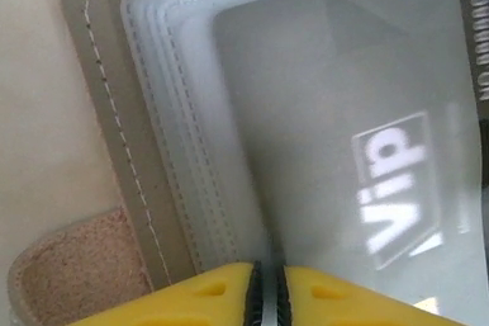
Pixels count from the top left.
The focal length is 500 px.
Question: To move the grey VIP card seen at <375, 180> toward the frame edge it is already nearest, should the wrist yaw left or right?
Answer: left

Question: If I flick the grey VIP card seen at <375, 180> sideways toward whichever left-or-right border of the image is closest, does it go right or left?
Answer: right

